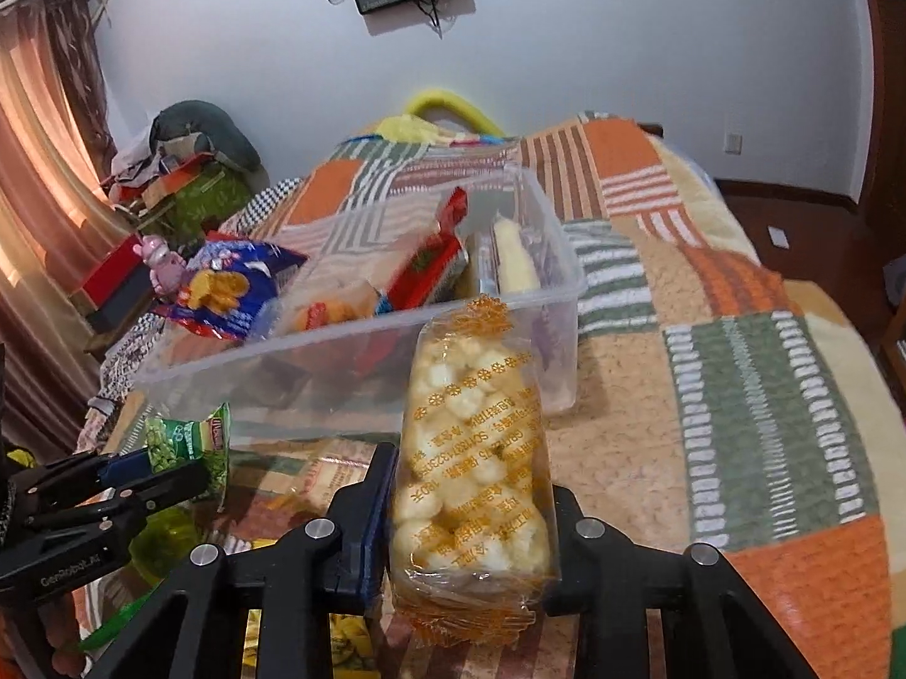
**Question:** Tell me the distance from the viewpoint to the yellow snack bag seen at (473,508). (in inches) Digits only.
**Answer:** 2.9

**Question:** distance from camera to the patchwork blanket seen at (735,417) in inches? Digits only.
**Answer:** 5.6

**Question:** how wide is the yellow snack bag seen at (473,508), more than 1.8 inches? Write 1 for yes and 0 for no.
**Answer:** 0

